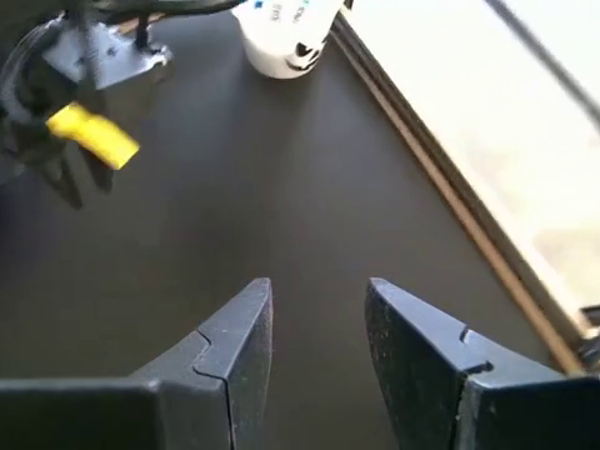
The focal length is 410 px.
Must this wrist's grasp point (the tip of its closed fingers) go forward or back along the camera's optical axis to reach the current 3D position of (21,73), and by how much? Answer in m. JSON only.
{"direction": "forward", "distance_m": 0.118}

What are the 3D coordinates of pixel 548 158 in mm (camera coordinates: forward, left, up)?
(1634, -985, 266)

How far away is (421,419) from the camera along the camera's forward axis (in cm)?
7.3

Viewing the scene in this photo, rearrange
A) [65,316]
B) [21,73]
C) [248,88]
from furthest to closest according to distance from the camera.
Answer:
[248,88] → [65,316] → [21,73]

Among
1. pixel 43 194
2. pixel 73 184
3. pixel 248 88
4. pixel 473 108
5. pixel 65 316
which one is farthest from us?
pixel 473 108

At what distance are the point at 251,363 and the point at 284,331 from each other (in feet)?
1.346

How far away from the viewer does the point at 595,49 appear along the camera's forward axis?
184.7cm

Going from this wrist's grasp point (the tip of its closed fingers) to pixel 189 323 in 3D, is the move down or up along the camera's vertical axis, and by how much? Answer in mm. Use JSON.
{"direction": "down", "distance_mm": 95}

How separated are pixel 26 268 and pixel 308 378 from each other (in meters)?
0.354

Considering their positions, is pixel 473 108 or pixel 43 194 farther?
pixel 473 108

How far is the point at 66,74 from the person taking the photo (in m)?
0.224

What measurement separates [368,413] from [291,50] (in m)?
0.449

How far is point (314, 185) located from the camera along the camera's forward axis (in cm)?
53.7

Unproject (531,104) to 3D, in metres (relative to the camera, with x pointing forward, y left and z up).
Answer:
(1.714, -0.966, 0.503)

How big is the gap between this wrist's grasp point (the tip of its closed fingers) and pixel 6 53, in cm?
24.0

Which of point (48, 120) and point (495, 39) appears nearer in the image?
point (48, 120)

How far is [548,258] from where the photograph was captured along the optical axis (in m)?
1.491

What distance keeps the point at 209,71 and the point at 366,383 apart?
466mm

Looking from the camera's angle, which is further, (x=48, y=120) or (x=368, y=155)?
(x=368, y=155)

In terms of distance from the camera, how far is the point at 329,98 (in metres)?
0.586

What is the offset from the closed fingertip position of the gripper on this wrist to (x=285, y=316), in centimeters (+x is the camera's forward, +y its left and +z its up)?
(36.7, 2.4, -8.9)

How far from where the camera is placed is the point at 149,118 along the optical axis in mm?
545

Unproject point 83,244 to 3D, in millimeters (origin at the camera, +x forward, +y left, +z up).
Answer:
(481, 264, -24)

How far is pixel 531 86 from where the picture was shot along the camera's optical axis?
68.74 inches

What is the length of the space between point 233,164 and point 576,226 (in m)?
1.515

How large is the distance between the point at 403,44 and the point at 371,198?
147.2 cm

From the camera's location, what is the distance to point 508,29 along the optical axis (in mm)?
1841
